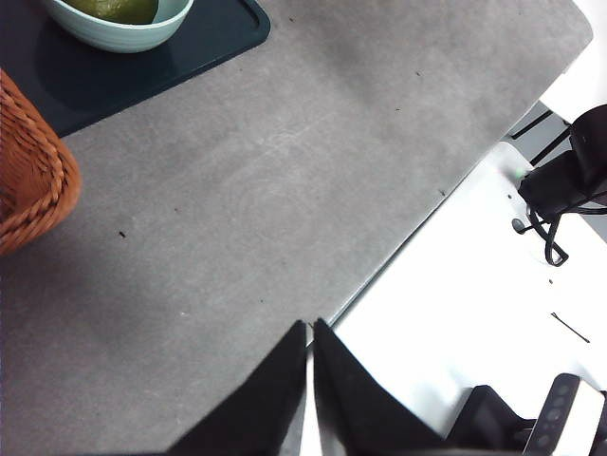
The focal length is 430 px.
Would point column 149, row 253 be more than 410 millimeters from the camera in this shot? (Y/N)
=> N
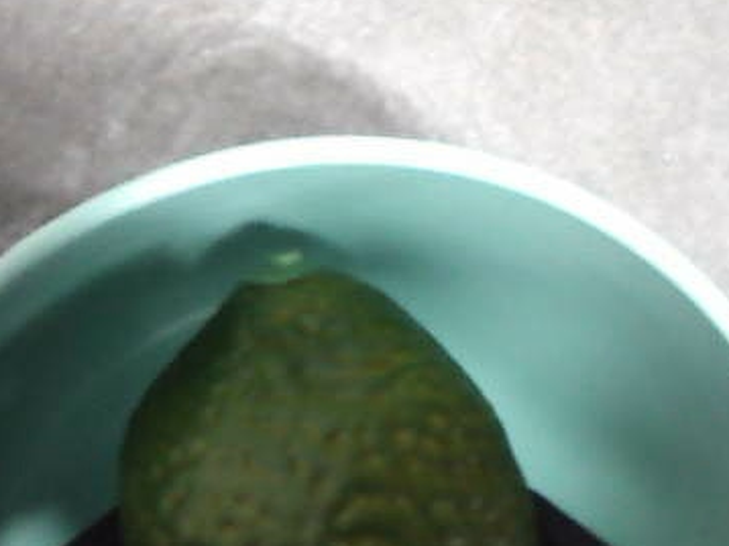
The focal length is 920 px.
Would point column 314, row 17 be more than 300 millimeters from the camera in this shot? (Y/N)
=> N
